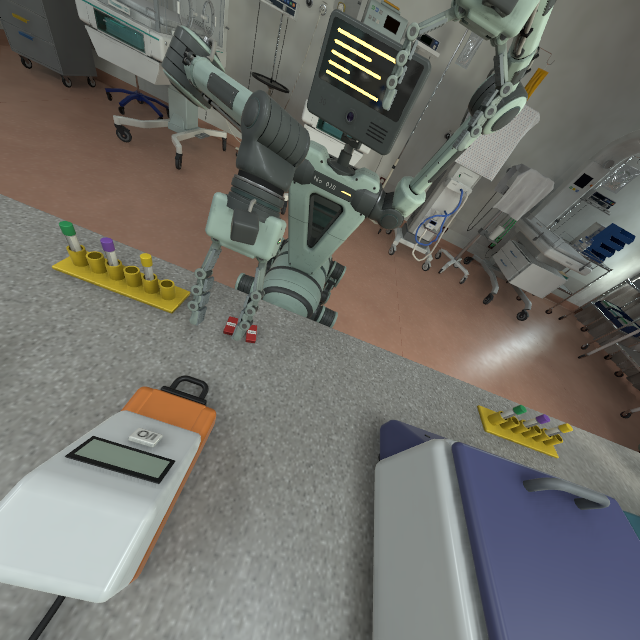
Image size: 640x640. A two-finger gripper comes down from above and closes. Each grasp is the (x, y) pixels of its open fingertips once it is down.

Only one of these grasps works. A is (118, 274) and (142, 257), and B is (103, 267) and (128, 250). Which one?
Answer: B

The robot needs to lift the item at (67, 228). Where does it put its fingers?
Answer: [[96, 247], [131, 259]]

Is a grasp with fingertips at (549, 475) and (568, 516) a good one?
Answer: Yes

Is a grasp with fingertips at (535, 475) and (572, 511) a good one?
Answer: No

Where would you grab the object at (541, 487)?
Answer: [[546, 466], [569, 525]]

